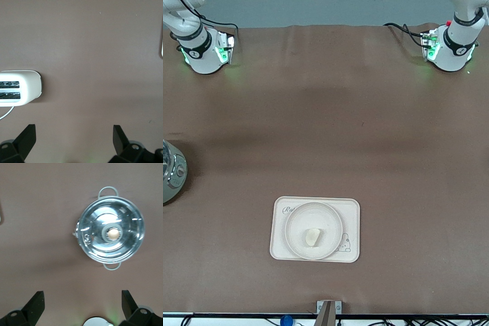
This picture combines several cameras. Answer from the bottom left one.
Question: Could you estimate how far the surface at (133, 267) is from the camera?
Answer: 24.4 inches

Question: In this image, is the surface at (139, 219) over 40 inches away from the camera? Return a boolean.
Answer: false

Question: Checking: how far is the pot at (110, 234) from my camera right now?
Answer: 16.4 inches

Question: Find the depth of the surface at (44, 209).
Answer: 23.3 inches

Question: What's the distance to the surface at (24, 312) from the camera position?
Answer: 4.6 inches

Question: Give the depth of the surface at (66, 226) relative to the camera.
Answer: 23.7 inches

